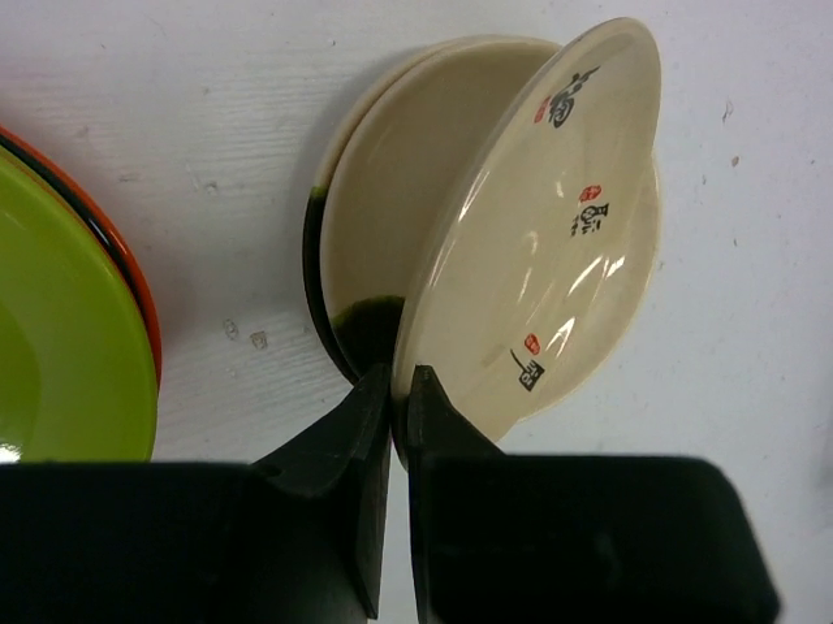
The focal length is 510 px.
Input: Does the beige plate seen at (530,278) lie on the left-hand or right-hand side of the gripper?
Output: right
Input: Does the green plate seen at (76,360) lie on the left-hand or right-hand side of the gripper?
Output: left
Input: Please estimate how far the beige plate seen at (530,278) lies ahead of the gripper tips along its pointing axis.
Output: 69 millimeters
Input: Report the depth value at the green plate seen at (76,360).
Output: 137 millimeters
